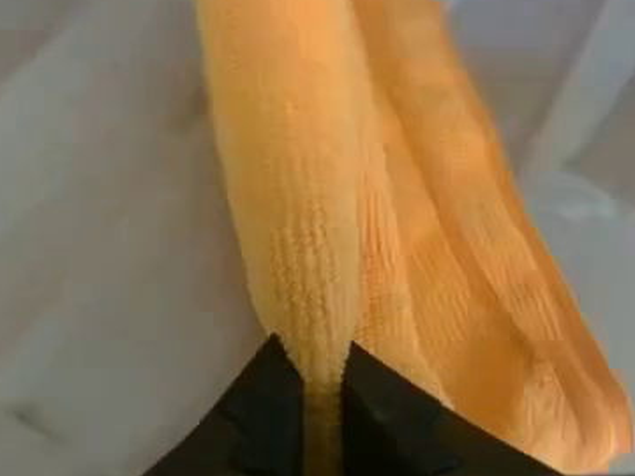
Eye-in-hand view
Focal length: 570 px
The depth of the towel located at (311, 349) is 9.6 centimeters.
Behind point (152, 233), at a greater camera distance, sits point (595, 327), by 2.1 centimeters.
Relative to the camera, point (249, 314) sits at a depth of 13.8 centimeters.
